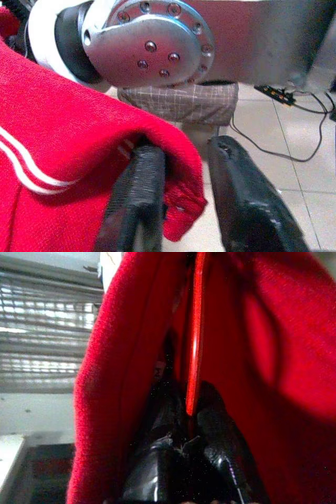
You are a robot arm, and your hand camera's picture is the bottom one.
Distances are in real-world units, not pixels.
Between the point at (125, 262) and the point at (93, 416), what's the distance? Around 1.9 inches, point to point.
Depth-wise, the point at (93, 416) or the point at (263, 346): which comes first? That's the point at (93, 416).
Distance from the point at (90, 345) to the point at (251, 284)? approx 3.6 inches
What is the distance between the camera and the point at (125, 262)? About 2.6 inches.
